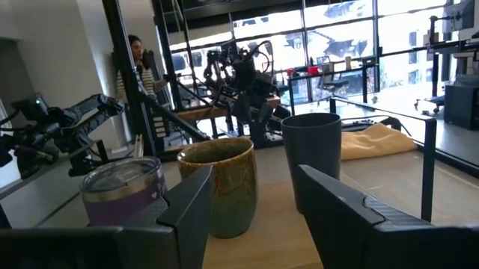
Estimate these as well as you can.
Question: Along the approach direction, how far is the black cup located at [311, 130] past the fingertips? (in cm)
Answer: Around 18.4cm.

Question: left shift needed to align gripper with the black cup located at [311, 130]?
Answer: No.

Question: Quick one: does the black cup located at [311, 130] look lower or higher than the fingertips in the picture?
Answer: Higher.

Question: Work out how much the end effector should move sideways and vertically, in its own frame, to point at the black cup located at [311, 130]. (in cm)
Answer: 7.8cm to the right and 4.4cm down.

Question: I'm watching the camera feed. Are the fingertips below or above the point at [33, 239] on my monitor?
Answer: Above.

